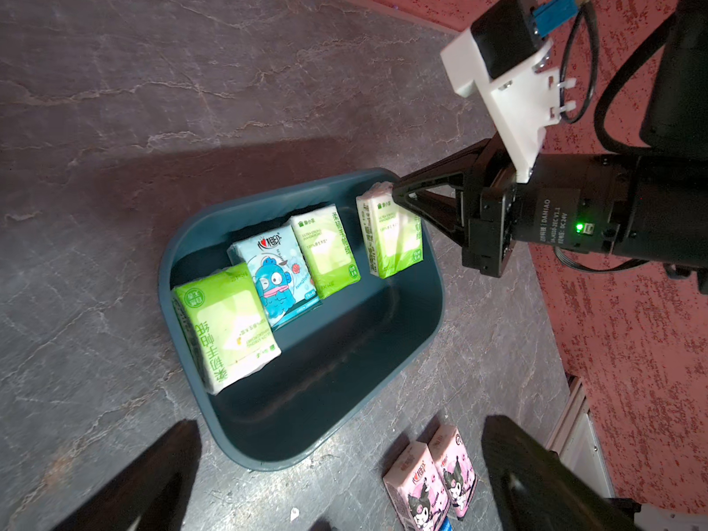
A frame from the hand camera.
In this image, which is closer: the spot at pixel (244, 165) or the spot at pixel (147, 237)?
It's the spot at pixel (147, 237).
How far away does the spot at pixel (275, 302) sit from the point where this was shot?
Approximately 9.1 inches.
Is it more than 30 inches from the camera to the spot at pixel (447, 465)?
no
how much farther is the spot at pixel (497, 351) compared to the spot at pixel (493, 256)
by 11.2 inches
